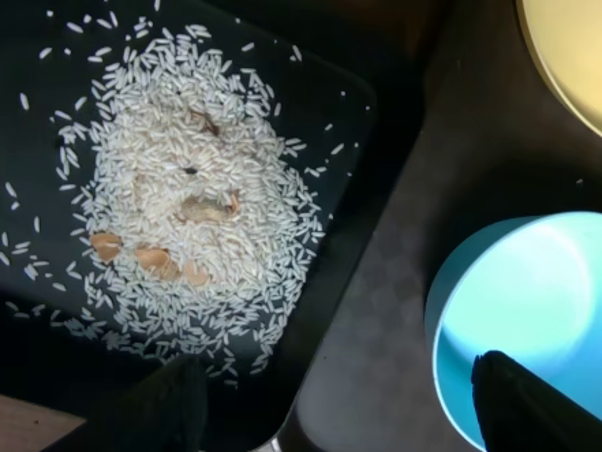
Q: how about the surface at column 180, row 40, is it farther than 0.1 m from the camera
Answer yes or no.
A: yes
